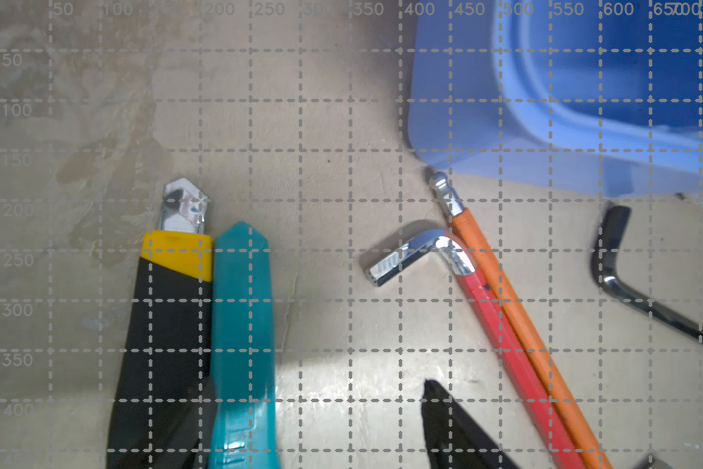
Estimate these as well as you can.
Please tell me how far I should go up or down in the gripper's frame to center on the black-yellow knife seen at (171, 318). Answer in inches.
Up by 0.2 in
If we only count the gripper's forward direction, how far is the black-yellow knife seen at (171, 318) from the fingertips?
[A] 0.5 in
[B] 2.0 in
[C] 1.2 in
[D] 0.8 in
[C] 1.2 in
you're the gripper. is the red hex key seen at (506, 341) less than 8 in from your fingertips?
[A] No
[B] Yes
[B] Yes
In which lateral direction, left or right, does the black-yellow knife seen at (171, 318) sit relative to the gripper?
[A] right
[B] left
[B] left
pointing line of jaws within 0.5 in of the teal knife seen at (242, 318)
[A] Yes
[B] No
[B] No
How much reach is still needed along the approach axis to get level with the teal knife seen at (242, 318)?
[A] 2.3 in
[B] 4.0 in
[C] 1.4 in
[C] 1.4 in
